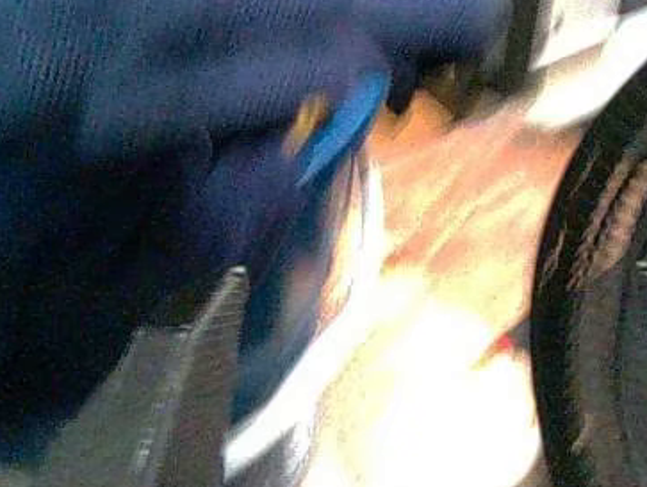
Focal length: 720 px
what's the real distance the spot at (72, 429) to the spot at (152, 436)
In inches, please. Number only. 0.4
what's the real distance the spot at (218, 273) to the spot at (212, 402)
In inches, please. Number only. 0.8
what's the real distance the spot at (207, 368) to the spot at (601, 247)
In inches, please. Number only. 9.8
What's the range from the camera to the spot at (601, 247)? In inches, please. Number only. 12.0
